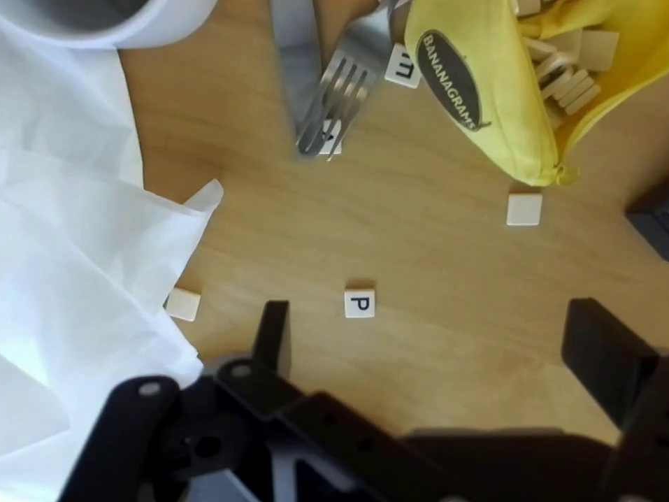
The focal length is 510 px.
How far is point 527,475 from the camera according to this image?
0.086 meters

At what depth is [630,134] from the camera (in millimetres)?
284

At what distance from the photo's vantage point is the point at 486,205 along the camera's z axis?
0.298 m

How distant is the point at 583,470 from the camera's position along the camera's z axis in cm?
8.6

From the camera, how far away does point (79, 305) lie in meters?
0.267

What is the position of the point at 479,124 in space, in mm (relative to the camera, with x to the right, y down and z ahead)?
(70, -61, 250)

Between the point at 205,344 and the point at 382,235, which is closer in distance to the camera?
the point at 382,235

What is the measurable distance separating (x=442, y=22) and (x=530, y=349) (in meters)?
0.208

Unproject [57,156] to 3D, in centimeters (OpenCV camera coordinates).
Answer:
(-15.1, -5.1, 28.0)

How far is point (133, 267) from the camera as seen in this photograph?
0.859 feet

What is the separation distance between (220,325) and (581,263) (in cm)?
22.7

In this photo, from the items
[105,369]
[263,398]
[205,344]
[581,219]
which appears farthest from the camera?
[205,344]

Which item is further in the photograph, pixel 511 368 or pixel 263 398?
pixel 511 368

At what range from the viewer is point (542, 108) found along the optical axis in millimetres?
241

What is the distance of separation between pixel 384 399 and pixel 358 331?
56mm

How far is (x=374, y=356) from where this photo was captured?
33.4cm

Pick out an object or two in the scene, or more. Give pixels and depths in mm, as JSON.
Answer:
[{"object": "lettered tile", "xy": [403, 66], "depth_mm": 270}, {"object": "fork", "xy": [353, 72], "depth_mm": 269}, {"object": "face-down tile", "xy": [524, 209], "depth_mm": 297}, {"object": "yellow banana bag", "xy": [477, 104], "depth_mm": 243}]

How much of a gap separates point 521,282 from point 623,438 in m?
0.239
